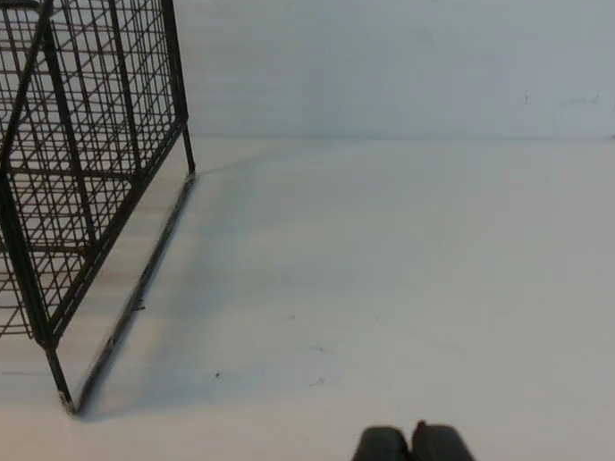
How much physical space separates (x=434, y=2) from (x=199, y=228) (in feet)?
0.716

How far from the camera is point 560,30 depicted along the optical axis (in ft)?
1.786

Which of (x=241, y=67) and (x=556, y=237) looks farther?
(x=241, y=67)

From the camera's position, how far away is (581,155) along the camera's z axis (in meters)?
0.560

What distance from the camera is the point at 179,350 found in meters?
0.386

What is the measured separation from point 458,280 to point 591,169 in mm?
170

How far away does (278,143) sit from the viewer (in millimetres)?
592

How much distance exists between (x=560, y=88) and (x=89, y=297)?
0.349 m

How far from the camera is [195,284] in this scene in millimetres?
436

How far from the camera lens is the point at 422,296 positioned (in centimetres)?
41.9

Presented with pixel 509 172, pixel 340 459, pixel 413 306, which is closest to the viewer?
pixel 340 459

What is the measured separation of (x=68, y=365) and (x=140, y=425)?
0.184 ft

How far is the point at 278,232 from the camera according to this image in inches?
18.95

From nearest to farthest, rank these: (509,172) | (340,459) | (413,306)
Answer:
(340,459) → (413,306) → (509,172)

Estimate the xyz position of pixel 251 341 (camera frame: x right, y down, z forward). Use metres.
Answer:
(-0.027, 0.053, 0.389)

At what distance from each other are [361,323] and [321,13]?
0.809 ft

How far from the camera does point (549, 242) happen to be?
0.460 meters

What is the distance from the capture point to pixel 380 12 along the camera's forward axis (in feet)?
1.802

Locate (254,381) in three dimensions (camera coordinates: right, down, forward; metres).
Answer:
(-0.024, 0.068, 0.364)

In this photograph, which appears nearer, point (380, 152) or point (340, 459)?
point (340, 459)

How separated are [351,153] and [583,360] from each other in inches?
10.06

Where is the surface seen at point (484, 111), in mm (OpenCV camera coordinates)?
(127, -86, 579)

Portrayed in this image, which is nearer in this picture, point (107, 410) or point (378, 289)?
point (107, 410)
